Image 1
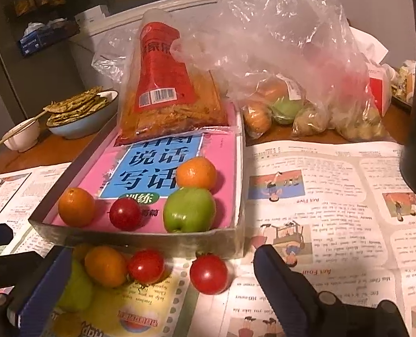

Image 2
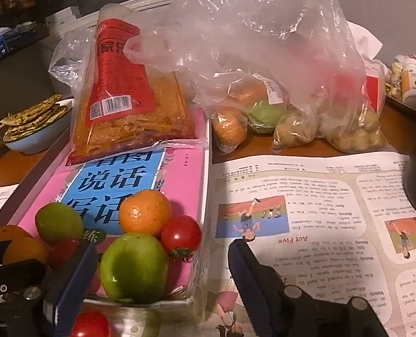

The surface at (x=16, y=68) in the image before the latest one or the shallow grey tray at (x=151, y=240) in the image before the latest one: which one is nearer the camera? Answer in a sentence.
The nearer one is the shallow grey tray at (x=151, y=240) in the image before the latest one.
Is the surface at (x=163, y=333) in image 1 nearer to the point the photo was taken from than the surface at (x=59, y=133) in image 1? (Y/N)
Y
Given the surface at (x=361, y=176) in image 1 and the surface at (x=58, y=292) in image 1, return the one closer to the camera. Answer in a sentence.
The surface at (x=58, y=292) in image 1 is closer.
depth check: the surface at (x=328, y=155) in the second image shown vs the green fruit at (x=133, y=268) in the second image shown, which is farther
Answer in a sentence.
I think the surface at (x=328, y=155) in the second image shown.
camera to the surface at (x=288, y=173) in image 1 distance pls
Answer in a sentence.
The camera is 26.8 cm from the surface at (x=288, y=173) in image 1.
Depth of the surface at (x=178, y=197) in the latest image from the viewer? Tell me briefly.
Roughly 22.5 cm from the viewpoint.
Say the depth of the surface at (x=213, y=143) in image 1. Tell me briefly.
33.9 cm, roughly.
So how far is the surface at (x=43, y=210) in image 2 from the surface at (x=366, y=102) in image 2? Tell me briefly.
~35.3 cm
